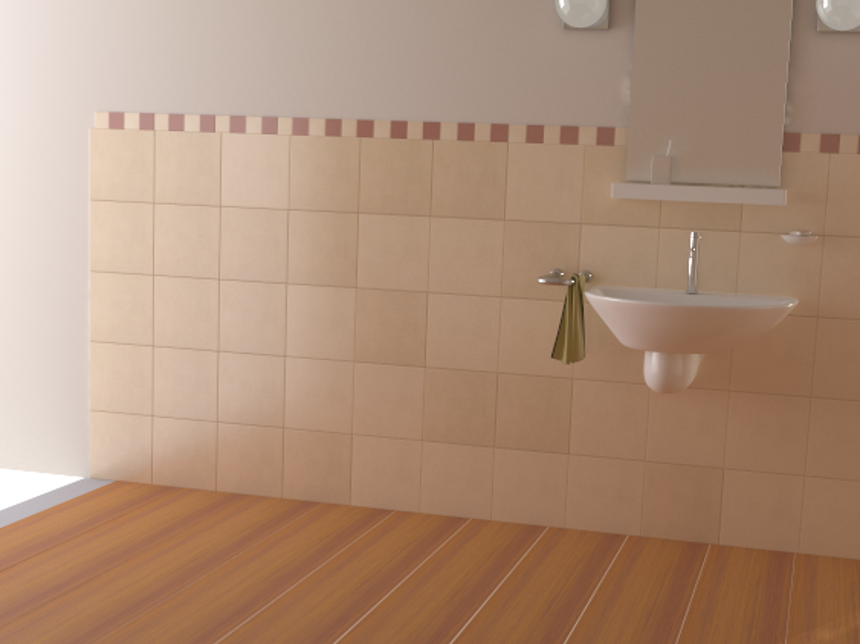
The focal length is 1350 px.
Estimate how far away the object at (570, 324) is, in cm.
448.5
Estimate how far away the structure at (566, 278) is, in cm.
448.5
